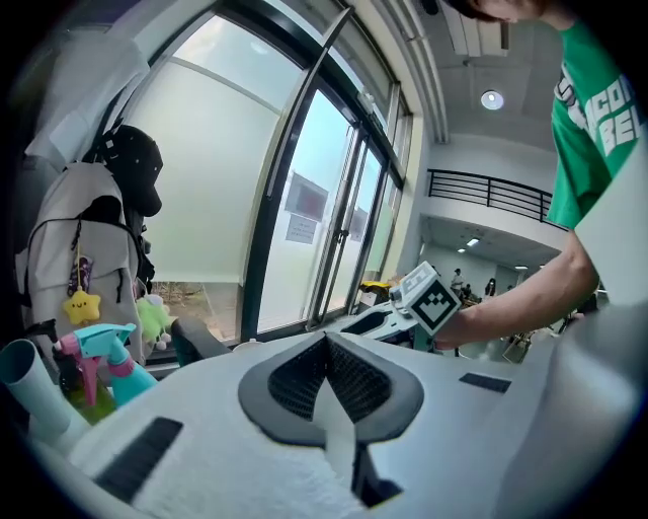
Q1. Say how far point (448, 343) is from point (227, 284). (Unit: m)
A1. Somewhere around 1.17 m.

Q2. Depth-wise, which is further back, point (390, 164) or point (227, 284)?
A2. It's point (390, 164).

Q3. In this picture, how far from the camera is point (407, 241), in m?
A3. Roughly 2.92 m from the viewpoint.

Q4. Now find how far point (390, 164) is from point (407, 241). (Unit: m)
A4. I'd say 1.58 m.

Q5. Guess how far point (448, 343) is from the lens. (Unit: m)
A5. 0.19 m.

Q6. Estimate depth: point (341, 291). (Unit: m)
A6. Point (341, 291) sits about 2.08 m away.

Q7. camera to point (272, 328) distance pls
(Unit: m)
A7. 1.31 m.

